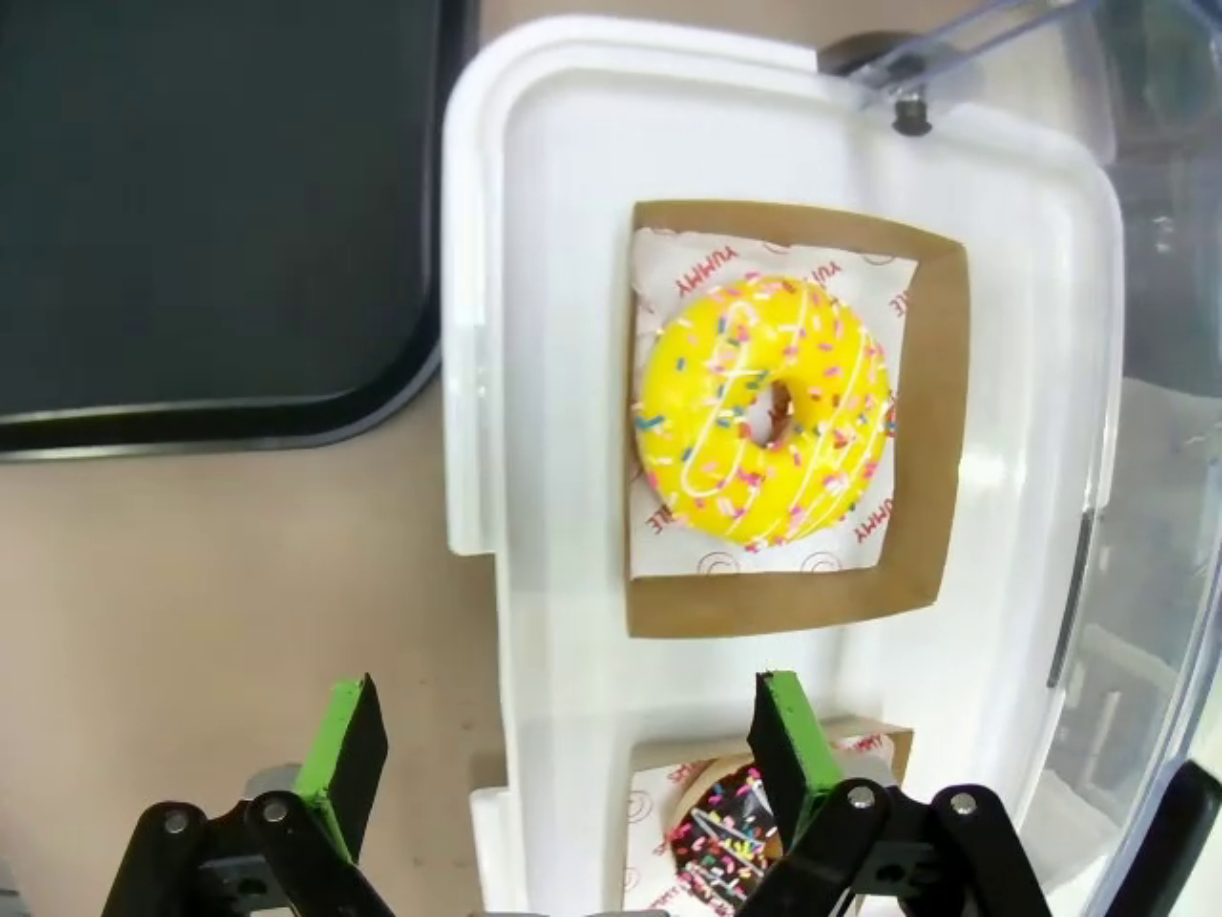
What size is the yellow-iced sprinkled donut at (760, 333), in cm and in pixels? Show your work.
True size ≈ 9.0 cm
Edges: (724, 538), (803, 280)
Size in the image = sqrt((803 - 724)^2 + (538 - 280)^2) = 270 px
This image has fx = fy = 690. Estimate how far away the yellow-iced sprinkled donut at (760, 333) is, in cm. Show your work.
Depth = focal length * true size / size in the image = 690 * 9.0 / 270 = 23.0 cm
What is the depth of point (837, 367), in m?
0.218
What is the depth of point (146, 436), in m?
0.213
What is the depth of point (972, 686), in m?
0.312
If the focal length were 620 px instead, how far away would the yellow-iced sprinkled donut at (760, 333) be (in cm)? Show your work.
Depth = focal length * true size / size in the image = 620 * 9.0 / 270 = 20.7 cm
